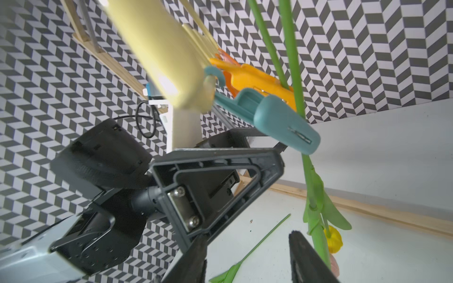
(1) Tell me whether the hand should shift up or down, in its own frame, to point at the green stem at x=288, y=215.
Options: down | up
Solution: down
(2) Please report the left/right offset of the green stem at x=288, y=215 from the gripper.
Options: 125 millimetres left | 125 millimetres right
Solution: 125 millimetres right
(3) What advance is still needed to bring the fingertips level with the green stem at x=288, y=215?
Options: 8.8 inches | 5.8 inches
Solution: 8.8 inches
